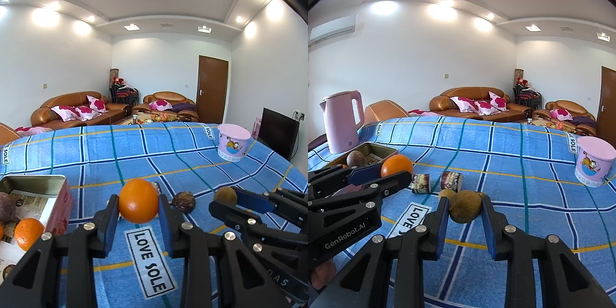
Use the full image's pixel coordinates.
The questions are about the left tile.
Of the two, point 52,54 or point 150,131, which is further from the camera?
point 52,54

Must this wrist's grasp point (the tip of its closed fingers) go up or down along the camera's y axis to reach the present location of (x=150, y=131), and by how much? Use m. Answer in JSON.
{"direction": "up", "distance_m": 0.103}

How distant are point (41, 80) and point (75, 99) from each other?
807 mm

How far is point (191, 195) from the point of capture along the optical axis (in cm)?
21.8

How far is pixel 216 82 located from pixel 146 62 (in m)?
2.078

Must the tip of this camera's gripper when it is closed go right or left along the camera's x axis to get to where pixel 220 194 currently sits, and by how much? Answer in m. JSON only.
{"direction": "right", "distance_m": 0.082}

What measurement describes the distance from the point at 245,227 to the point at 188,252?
2.45 inches

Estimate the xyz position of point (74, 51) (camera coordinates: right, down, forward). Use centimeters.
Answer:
(-164.6, -232.4, 225.1)

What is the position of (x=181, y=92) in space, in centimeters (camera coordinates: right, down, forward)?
(82.1, -175.5, 385.7)

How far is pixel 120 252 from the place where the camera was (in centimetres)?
13.8

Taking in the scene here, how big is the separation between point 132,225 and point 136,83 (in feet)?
14.391

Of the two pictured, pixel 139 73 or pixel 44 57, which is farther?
pixel 139 73

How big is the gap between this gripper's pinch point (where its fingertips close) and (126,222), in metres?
0.079

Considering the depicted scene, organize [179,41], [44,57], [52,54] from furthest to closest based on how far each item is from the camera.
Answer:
[179,41]
[52,54]
[44,57]

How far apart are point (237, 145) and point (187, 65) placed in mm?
4107

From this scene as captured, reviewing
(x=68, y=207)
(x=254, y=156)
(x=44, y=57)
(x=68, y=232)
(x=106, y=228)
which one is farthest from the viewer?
(x=44, y=57)

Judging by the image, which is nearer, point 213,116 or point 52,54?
point 52,54

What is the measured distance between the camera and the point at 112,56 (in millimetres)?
3697

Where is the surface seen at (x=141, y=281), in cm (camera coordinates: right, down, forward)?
(-0.9, 13.3, 10.8)

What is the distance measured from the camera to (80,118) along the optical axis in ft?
6.801

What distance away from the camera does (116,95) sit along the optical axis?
362.7 centimetres

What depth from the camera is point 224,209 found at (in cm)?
11.5

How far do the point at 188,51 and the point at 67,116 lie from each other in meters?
3.659

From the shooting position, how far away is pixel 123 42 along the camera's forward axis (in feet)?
11.364

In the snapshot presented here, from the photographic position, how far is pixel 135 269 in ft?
0.398

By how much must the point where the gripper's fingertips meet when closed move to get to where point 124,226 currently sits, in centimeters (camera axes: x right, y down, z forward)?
(-2.4, 5.6, 4.8)

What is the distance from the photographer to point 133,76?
3.880 meters
